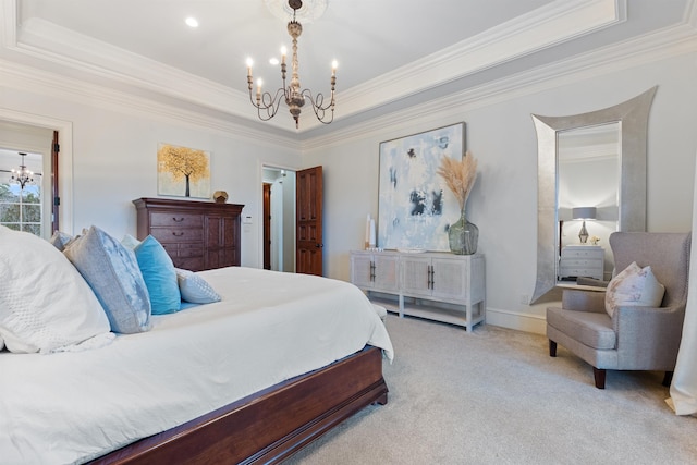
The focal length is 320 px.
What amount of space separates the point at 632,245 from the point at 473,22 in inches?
91.8

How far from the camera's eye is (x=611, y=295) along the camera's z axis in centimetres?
237

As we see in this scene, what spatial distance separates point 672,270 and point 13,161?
778 centimetres

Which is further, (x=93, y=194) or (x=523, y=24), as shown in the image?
(x=93, y=194)

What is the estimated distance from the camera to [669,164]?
2672mm

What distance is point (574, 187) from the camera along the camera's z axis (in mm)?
3086

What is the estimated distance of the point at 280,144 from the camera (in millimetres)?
5344

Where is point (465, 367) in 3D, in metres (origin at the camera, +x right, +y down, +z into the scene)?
(0.92, 1.06, 2.48)

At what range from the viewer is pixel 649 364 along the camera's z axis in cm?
208

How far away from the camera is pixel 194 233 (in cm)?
384

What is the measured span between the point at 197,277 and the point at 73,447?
2.95ft

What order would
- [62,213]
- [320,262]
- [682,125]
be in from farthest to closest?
[320,262], [62,213], [682,125]

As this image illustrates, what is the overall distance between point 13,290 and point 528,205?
379 cm

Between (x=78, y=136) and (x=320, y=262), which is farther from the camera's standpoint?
(x=320, y=262)

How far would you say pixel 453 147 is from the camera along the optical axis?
3.86 m

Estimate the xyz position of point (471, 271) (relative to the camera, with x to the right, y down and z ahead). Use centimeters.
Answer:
(129, 41, 332)

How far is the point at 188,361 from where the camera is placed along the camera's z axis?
1.15m

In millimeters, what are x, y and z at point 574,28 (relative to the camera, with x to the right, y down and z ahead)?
(1869, -1684, 2615)

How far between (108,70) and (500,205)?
4357 mm

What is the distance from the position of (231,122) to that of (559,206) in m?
4.26

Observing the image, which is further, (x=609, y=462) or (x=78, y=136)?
(x=78, y=136)

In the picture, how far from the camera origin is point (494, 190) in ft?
11.8

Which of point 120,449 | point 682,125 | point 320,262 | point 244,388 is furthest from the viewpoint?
point 320,262
